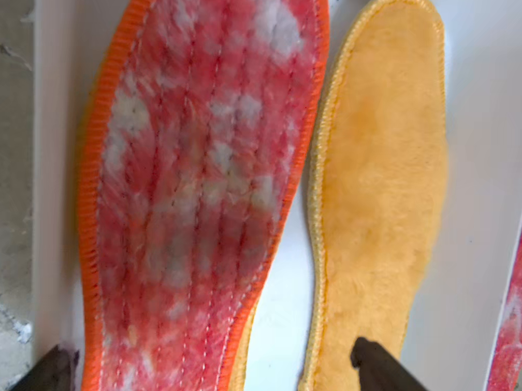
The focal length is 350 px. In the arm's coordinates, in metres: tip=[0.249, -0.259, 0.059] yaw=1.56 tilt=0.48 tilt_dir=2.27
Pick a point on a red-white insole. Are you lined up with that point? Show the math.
Red-white insole: pixel (201, 144)
Going straight down, the gripper lands at: (190, 307)
Offset right in the image ~ 0.003 m
Offset up in the image ~ 0.054 m
Image right, in the arm's axes = (cos(yaw), sin(yaw)) = (cos(1.56), sin(1.56)) = (0.011, 1.000)
Image up, in the arm's axes = (-sin(yaw), cos(yaw)) = (-1.000, 0.011)
Move = offset right * image right + offset up * image up = 0.003 * (0.011, 1.000) + 0.054 * (-1.000, 0.011) = (-0.054, 0.004) m
New position = tip + move = (0.249, -0.259) + (-0.054, 0.004) = (0.195, -0.255) m
Distance to move = sqrt((-0.054)**2 + 0.004**2) = 0.054 m
Lined up (within 0.02 m)? 0.054 >= 0.02, so no
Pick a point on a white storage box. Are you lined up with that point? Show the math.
White storage box: pixel (492, 41)
Going straight down, the gripper lands at: (190, 307)
Offset right in the image ~ 0.140 m
Offset up in the image ~ 0.092 m
Image right, in the arm's axes = (cos(yaw), sin(yaw)) = (cos(1.56), sin(1.56)) = (0.011, 1.000)
Image up, in the arm's axes = (-sin(yaw), cos(yaw)) = (-1.000, 0.011)
Move = offset right * image right + offset up * image up = 0.140 * (0.011, 1.000) + 0.092 * (-1.000, 0.011) = (-0.090, 0.141) m
New position = tip + move = (0.249, -0.259) + (-0.090, 0.141) = (0.159, -0.118) m
Distance to move = sqrt((-0.090)**2 + 0.141**2) = 0.167 m
Lined up (within 0.02 m)? 0.167 >= 0.02, so no
